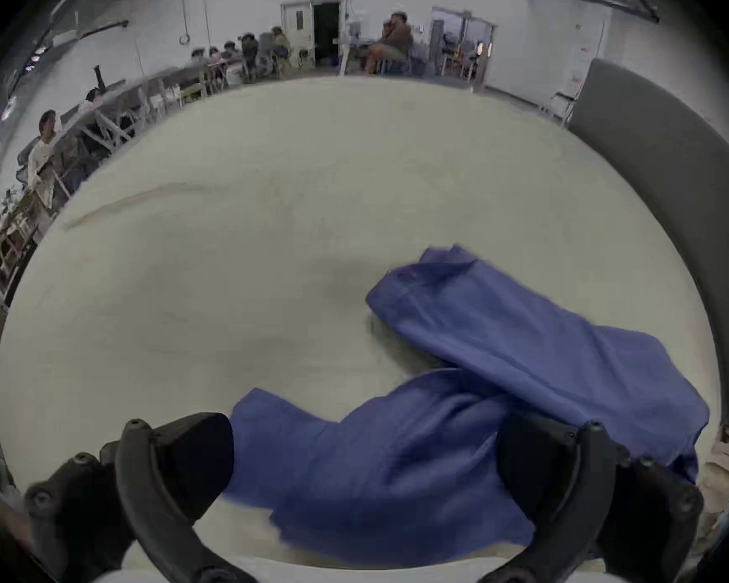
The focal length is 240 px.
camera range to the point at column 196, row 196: 0.21m
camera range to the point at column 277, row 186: 0.22m
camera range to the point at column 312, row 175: 0.23m
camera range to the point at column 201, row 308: 0.14m
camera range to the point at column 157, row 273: 0.15m
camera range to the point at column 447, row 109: 0.43m
